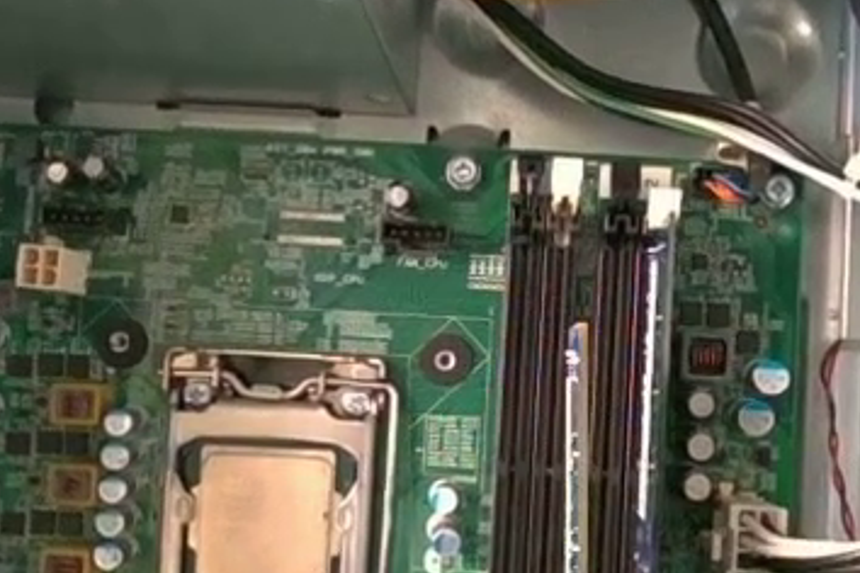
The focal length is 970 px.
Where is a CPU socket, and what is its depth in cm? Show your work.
Location: (278, 435)
Edge pixels: (163, 509), (379, 517)
Apparent size = sqrt((379 - 163)^2 + (517 - 509)^2) = 216 px
Real size: about 4.8 cm
Depth = focal length * real size / apparent size = 970 * 4.8 / 216 = 21.6 cm
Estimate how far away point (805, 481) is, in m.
0.230
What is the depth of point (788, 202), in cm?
22.2
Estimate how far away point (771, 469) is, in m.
0.219
